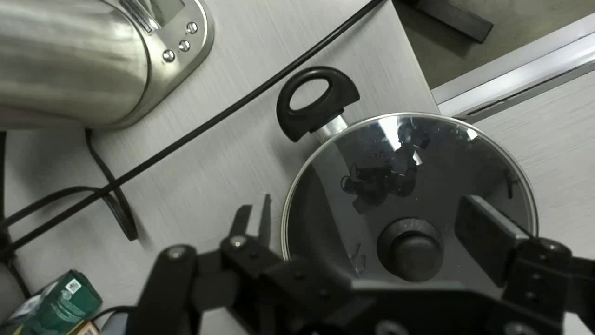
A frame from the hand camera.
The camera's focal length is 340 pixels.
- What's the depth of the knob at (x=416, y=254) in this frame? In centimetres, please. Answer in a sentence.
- It's roughly 29 cm from the lens.
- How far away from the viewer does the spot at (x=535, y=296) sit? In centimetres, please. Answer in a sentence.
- Its depth is about 9 cm.
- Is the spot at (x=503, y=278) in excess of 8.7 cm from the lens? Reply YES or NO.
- YES
